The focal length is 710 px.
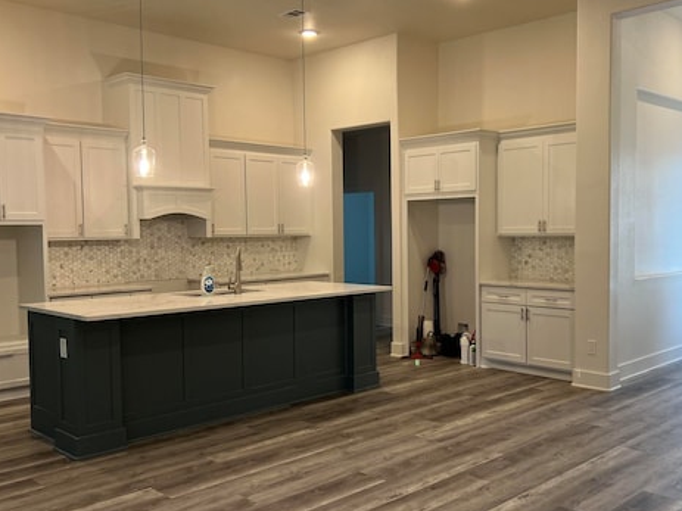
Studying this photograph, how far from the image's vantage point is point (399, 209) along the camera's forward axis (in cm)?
777

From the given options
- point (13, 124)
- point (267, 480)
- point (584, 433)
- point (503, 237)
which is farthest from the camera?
point (503, 237)

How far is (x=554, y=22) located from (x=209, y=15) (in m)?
3.42

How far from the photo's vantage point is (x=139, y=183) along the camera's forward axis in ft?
22.7

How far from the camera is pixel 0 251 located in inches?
253

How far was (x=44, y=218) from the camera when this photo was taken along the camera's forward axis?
626cm

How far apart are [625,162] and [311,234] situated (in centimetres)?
383

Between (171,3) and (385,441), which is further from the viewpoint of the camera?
(171,3)

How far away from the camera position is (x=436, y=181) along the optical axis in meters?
7.37

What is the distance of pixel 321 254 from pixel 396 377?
231 centimetres

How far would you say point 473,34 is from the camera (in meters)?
7.72

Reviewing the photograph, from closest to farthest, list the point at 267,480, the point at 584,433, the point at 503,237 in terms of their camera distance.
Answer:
the point at 267,480 → the point at 584,433 → the point at 503,237

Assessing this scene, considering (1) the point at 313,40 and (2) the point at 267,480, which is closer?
(2) the point at 267,480

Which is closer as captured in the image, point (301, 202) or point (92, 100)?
point (92, 100)

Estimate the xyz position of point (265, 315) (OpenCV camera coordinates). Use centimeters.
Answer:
(-58, 47, 551)

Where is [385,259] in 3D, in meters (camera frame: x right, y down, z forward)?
(0.62, 0.06, 9.88)

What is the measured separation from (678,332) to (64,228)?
240 inches

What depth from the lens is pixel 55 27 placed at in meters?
6.91

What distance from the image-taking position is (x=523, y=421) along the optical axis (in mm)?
5110

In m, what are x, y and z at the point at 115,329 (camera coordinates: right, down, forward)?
(-1.44, 0.47, 4.59)

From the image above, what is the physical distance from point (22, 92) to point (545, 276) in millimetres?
5334

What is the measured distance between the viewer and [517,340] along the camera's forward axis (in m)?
6.75

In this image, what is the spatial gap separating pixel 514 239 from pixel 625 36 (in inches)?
88.5
